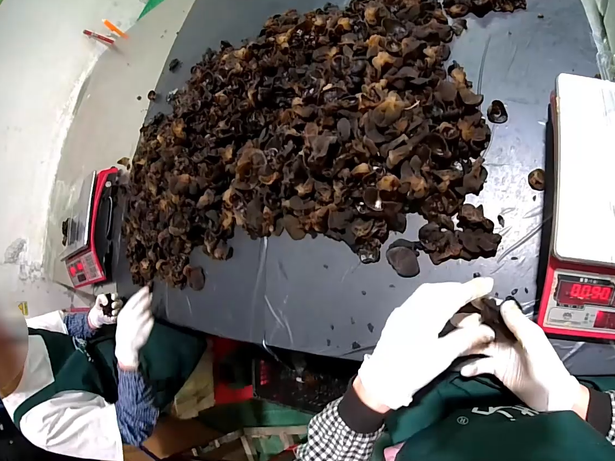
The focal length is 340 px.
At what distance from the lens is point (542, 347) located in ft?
0.837

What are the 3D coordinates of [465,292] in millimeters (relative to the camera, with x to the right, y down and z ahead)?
(150, 60, 293)

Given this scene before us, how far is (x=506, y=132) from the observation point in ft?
1.313

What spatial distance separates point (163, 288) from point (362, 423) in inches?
21.71

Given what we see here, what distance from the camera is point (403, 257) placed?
0.419 meters

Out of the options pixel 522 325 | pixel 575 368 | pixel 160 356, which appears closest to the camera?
pixel 522 325

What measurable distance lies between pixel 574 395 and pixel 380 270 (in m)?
0.300

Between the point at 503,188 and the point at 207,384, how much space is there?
1.015m

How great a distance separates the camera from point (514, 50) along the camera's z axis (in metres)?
0.407

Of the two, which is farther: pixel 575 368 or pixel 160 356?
pixel 160 356

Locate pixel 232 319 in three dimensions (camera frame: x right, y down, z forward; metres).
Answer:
(-0.140, 0.154, 0.581)

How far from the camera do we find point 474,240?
374 millimetres

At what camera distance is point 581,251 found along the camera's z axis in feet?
0.804

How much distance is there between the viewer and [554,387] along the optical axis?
0.236 metres

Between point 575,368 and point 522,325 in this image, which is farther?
point 575,368

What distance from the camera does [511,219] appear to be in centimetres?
37.6

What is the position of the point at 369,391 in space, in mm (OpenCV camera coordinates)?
(54, 155, 295)

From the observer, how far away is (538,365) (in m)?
0.248

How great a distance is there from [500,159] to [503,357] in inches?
10.48

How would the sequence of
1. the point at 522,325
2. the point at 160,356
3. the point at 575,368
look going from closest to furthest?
the point at 522,325
the point at 575,368
the point at 160,356

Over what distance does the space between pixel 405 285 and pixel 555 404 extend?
250 mm

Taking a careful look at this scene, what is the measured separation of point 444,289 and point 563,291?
14.1cm
